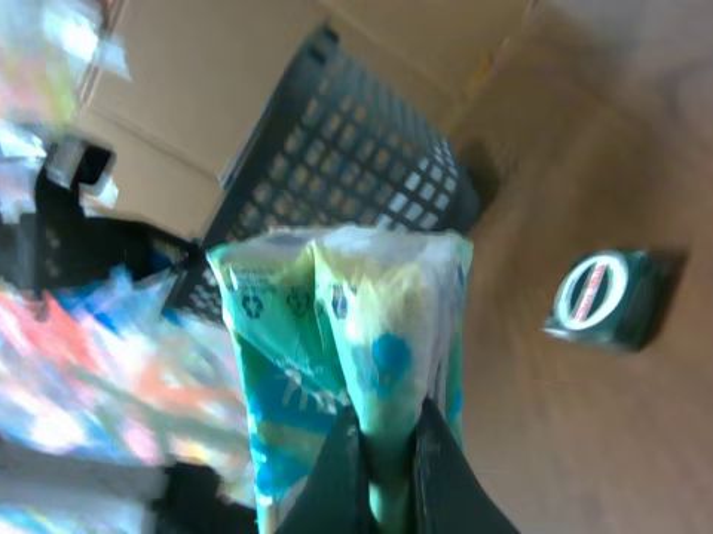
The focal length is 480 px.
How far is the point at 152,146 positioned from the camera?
3.144ft

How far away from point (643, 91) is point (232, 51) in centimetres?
70.4

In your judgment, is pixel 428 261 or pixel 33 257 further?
pixel 33 257

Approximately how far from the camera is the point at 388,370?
0.259 ft

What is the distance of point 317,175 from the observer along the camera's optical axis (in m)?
0.538

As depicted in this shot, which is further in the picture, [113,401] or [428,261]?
[113,401]

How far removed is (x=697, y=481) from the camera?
0.229 metres

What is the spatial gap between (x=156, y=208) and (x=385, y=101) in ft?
2.077

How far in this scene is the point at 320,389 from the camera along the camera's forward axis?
4.00 inches

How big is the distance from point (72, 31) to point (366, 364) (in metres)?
1.034

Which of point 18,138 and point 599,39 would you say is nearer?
point 599,39

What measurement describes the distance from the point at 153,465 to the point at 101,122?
2.188ft

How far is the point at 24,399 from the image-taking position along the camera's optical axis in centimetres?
129.4

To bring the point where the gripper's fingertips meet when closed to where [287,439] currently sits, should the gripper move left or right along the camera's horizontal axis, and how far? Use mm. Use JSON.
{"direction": "left", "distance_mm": 19}

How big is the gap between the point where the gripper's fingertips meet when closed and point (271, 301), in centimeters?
3.4

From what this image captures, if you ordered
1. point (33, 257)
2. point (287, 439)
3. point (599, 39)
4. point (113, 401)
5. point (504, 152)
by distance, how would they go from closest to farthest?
point (287, 439) < point (33, 257) < point (599, 39) < point (504, 152) < point (113, 401)

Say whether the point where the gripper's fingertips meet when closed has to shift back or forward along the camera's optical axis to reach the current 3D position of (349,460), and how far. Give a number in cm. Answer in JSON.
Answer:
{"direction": "back", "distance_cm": 2.4}

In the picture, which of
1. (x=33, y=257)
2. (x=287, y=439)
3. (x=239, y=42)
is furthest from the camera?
(x=239, y=42)

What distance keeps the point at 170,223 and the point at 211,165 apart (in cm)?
16.2

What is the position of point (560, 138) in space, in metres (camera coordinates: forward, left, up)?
(0.509, -0.220, 0.139)

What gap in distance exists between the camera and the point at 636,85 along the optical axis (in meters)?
0.434

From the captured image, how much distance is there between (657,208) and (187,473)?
0.588 meters

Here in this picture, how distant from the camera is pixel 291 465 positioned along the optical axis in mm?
107

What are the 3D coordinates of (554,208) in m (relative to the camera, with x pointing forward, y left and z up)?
(0.456, -0.191, 0.056)

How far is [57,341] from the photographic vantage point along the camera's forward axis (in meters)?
1.218

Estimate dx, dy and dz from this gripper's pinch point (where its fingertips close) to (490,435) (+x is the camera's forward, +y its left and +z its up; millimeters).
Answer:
(283, -103, -99)

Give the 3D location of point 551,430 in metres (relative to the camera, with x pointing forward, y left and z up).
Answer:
(0.326, -0.134, -0.113)
